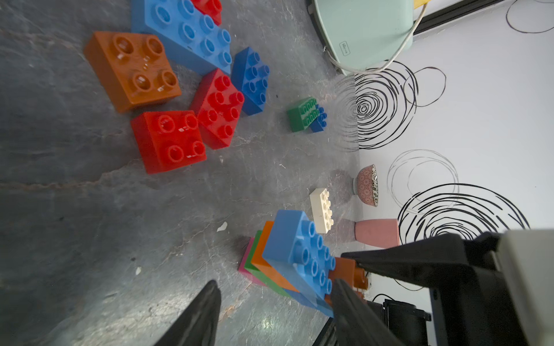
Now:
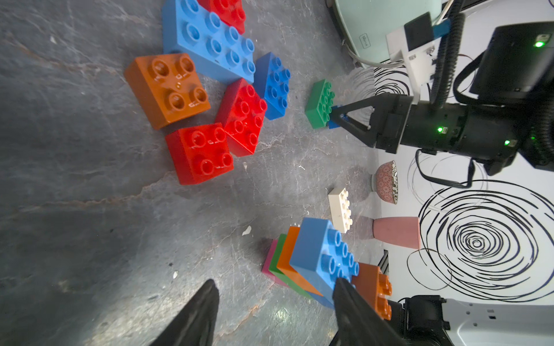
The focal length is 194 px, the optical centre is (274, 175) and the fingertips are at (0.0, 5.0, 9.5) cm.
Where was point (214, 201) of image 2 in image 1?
[186, 194]
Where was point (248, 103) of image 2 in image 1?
[224, 93]
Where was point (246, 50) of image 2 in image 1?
[222, 41]
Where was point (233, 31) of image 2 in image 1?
[208, 20]
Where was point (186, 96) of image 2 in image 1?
[154, 79]
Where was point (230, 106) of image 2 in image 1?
[204, 95]
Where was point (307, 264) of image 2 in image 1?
[279, 256]
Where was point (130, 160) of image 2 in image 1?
[87, 143]
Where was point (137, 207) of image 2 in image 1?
[94, 195]
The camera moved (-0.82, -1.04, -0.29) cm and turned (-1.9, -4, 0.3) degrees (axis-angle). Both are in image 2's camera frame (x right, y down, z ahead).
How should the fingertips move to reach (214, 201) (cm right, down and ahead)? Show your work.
In image 1: (186, 194)
Lens distortion: small
With the camera's turn undone = (186, 194) rotated by (1.9, 4, -0.3) degrees = (202, 187)
Parallax in y = 187 − 201 = -14 px
Pixels from centre = 187 − 175 = 12 px
Depth = (focal length × move down − pixels from centre × move ahead) / parallax = (194 × (-1.04) − 12 × (-0.29)) / (-14) = (-201.76 − (-3.48)) / (-14) = -198.28 / (-14) = 14.2 cm
Right of the camera = (x − centre x) × depth / focal length = (214 − 274) × 14.2 / 194 = -4.4 cm
Down from the camera = (y − centre y) × depth / focal length = (201 − 175) × 14.2 / 194 = 1.9 cm
From the fingertips = (right, down, depth) − fingertips = (-4.4, 1.9, 14.2) − (0.0, 5.0, 9.5) = (-4.4, -3.1, 4.7) cm
Between the fingers? no
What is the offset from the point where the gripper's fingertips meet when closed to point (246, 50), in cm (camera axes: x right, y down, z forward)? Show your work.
In image 1: (222, 41)
Lens distortion: small
With the camera's turn undone = (222, 41) rotated by (1.9, 4, -0.3) degrees = (235, 34)
Parallax in y = 34 − 50 = -16 px
Pixels from centre = 34 − 175 = -141 px
Depth = (focal length × move down − pixels from centre × move ahead) / parallax = (194 × (-1.04) − (-141) × (-0.29)) / (-16) = (-201.76 − 40.89) / (-16) = -242.65 / (-16) = 15.2 cm
Right of the camera ≈ -2.2 cm
Down from the camera ≈ -9.2 cm
From the fingertips = (right, down, depth) − fingertips = (-2.2, -9.2, 15.2) − (0.0, 5.0, 9.5) = (-2.2, -14.2, 5.7) cm
Between the fingers? no
